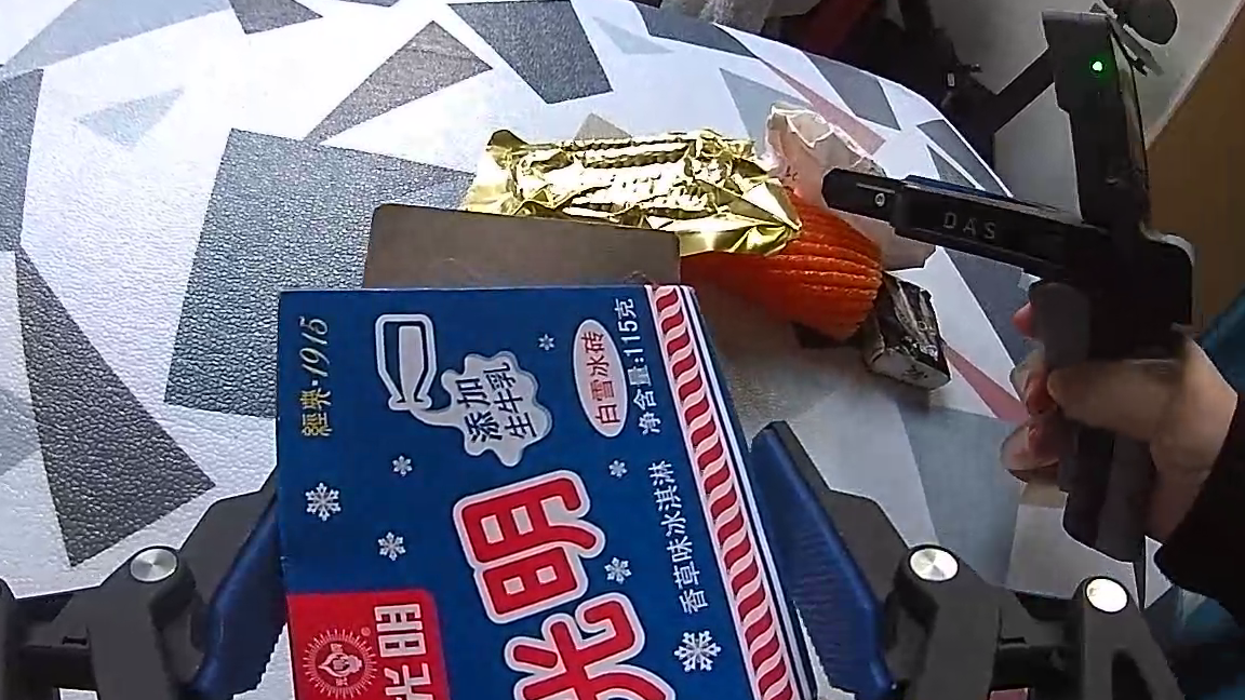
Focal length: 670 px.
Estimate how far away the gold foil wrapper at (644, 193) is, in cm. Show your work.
Real size: about 13.1 cm
Endpoints: (468, 193), (787, 193)
Apparent size = 787 - 468 = 319 px
Depth = focal length * real size / apparent size = 670 * 13.1 / 319 = 27.5 cm
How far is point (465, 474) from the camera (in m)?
0.096
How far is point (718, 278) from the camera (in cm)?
30.2
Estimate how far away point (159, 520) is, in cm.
16.5
